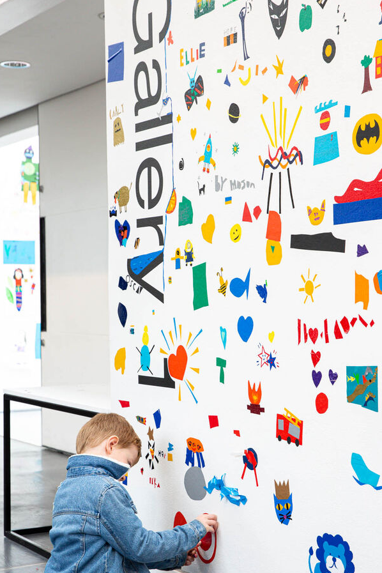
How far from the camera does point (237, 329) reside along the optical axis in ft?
7.77

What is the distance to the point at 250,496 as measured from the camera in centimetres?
231

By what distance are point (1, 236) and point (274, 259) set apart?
299 inches

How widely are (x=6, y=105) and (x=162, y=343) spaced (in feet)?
15.6

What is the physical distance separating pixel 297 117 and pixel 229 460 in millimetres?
1026

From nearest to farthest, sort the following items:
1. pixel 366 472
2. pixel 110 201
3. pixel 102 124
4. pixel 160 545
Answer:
1. pixel 366 472
2. pixel 160 545
3. pixel 110 201
4. pixel 102 124

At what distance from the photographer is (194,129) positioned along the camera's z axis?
2557mm

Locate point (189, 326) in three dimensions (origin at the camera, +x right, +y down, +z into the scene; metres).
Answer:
(-0.01, 0.13, 2.57)

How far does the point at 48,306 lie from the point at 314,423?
477cm

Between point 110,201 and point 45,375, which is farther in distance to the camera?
point 45,375

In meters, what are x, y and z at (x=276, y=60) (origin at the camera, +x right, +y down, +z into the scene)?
(0.24, -0.63, 2.24)

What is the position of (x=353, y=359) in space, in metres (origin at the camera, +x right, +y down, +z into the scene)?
(0.41, 0.18, 1.97)

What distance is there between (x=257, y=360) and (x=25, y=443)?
5.01 metres

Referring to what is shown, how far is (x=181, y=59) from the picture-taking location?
2.62 metres

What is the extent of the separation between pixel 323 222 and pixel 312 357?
0.36m

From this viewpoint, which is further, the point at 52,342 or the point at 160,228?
the point at 52,342

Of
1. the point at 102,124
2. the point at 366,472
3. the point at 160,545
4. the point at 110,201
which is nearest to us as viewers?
the point at 366,472

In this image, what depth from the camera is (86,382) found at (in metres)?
6.07

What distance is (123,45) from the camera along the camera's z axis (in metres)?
2.91

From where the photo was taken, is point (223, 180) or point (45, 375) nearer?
point (223, 180)

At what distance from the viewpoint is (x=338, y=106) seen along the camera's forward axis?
203cm

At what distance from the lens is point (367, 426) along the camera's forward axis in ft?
6.32

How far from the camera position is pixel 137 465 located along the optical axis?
2.83m
